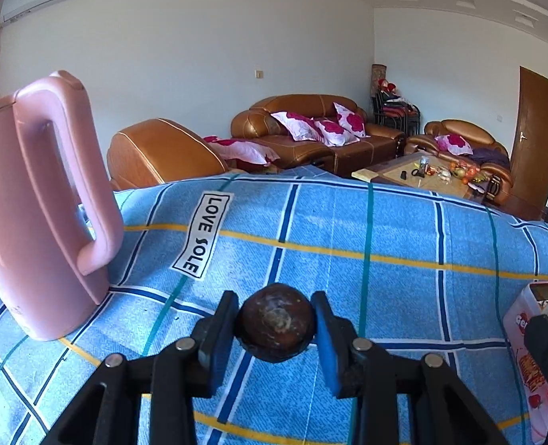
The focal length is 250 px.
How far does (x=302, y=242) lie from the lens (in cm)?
21.8

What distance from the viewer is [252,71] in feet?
7.057

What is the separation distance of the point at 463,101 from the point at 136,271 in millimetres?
4268

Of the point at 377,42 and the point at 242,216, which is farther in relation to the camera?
the point at 377,42

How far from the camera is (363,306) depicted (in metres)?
0.179

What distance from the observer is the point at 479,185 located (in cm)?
129.8

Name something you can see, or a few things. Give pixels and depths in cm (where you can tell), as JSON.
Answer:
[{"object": "pink tin box", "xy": [519, 322]}, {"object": "blue checked tablecloth", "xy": [321, 223], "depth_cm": 22.5}, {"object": "dark brown round fruit", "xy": [277, 326], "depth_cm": 9.6}, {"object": "pink kettle", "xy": [36, 211]}]

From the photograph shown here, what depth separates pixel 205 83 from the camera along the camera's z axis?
6.263 ft

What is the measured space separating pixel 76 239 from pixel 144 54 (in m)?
2.083

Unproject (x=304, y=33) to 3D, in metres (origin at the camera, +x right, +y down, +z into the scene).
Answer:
(0.367, -2.327, 2.310)

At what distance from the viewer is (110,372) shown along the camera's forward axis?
0.176ft

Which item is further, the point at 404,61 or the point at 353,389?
the point at 404,61

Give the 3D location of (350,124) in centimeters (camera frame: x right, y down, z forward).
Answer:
(87.5, -113.2, 255.9)

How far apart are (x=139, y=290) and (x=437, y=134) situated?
12.407 ft

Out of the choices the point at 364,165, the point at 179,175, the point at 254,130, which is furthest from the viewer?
the point at 364,165

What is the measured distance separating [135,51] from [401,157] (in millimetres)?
2292

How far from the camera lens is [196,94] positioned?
190.0 centimetres

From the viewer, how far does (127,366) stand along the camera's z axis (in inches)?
2.42
